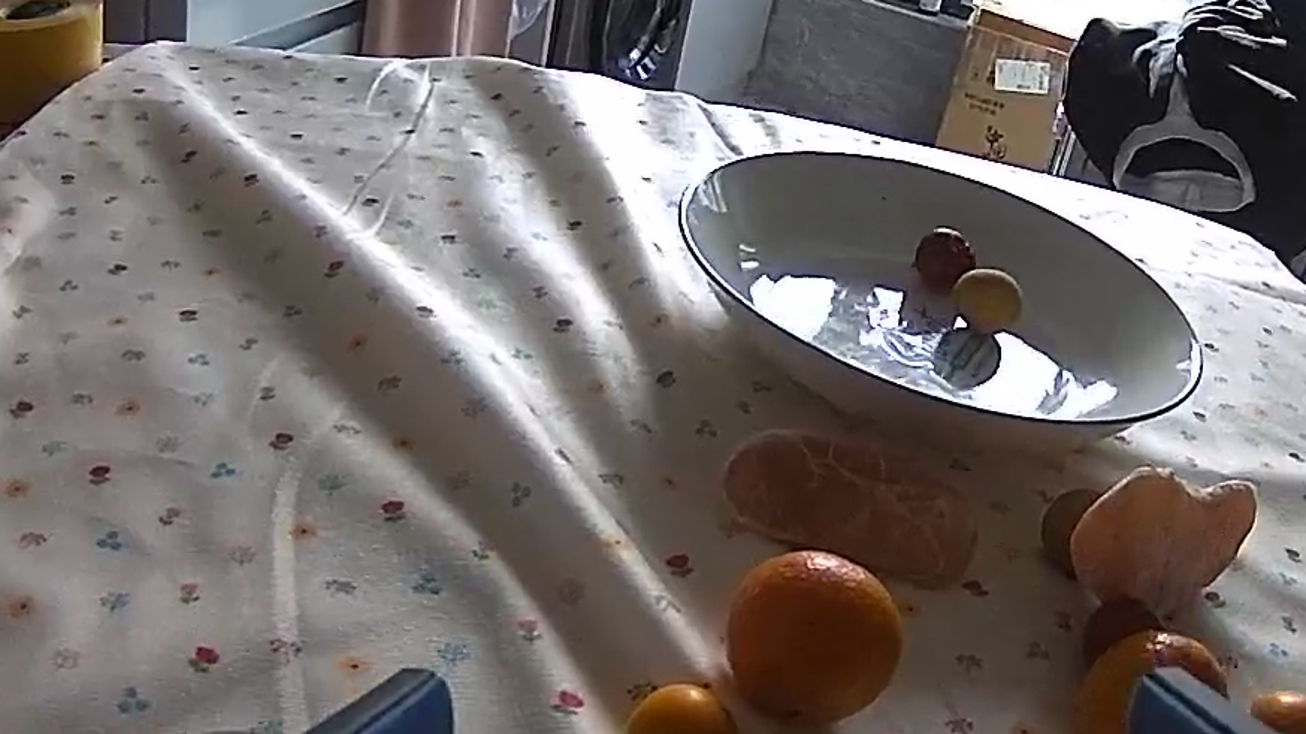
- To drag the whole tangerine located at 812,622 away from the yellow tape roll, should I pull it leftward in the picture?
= no
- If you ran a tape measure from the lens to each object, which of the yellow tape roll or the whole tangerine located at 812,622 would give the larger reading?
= the yellow tape roll
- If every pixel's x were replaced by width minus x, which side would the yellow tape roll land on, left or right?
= right
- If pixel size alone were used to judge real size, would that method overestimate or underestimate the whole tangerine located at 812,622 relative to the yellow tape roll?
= overestimate
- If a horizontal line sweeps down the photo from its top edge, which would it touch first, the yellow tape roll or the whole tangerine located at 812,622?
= the yellow tape roll
